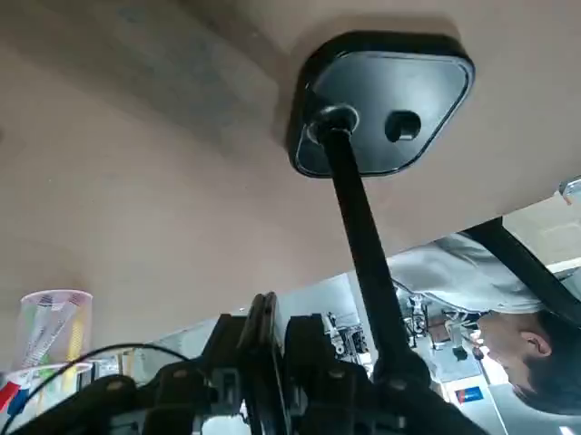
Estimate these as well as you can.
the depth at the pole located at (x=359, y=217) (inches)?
8.4
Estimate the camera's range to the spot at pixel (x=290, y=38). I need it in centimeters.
20.3
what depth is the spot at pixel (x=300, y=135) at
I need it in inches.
10.1
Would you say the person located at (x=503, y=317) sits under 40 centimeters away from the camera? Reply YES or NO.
NO
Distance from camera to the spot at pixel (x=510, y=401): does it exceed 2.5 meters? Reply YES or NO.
YES
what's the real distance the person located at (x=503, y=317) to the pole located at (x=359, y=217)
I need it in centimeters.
81.2
